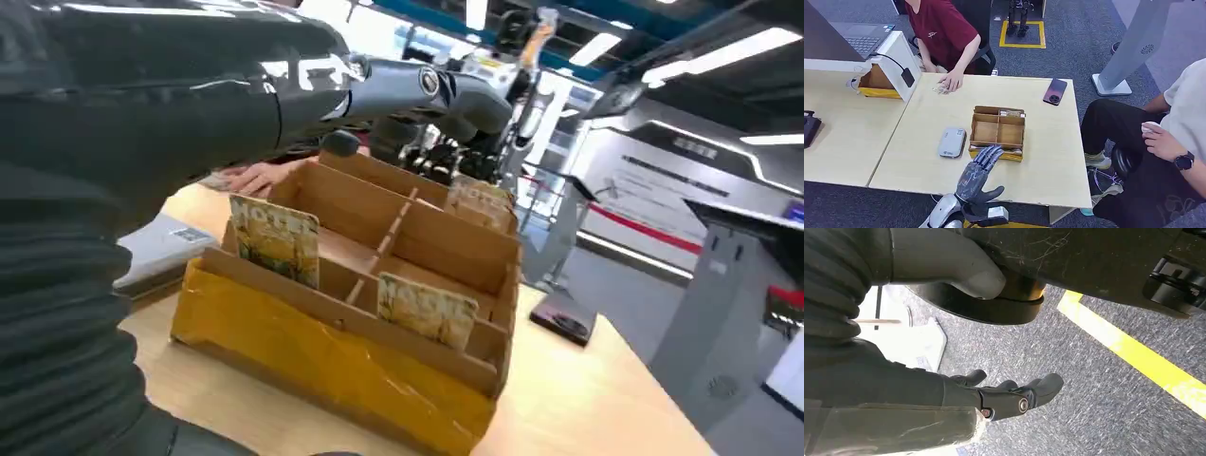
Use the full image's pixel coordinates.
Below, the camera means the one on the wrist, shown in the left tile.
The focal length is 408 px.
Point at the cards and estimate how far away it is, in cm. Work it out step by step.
Pixel: (276, 240)
Edges: (231, 228), (318, 253)
Size in pixels = sqrt((318 - 231)^2 + (253 - 228)^2) = 91 px
Physical size: about 5.4 cm
Distance = focal length * physical size / size in pixels = 408 * 5.4 / 91 = 24.2 cm
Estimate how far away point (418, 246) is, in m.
0.327
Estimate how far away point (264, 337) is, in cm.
23.7
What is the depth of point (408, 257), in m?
0.331
